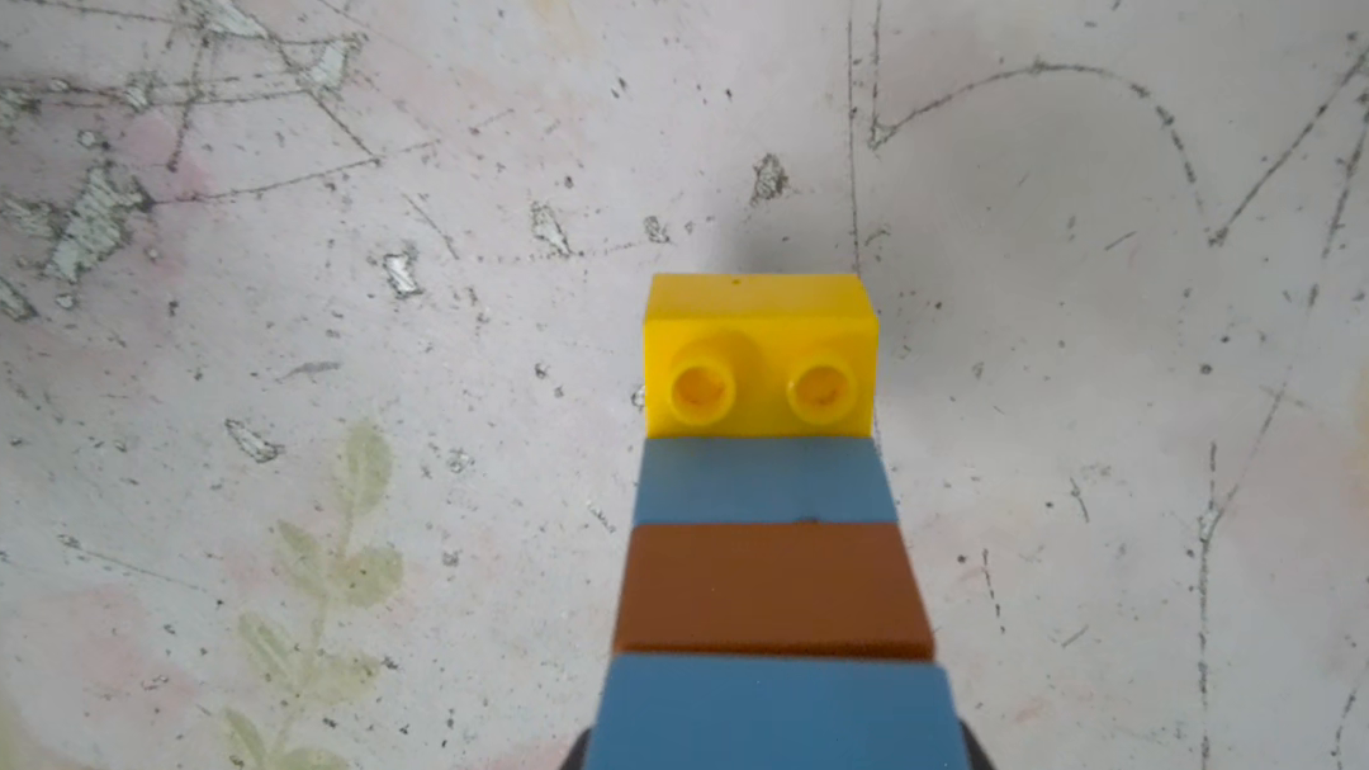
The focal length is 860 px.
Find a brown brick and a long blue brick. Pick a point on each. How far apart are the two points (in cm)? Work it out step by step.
Brown brick: at (801, 586), depth ≈ 8.9 cm
Long blue brick: at (709, 481), depth ≈ 10.7 cm
Difference in the image plane ≈ 1.3 cm
Depth difference = 10.7 - 8.9 = 1.8 cm
Distance = sqrt(difference in the image plane^2 + depth difference^2) = sqrt(1.3^2 + 1.8^2) = 2.2 cm
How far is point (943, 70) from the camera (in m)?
0.172
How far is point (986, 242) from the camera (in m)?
0.180
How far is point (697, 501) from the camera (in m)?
0.103
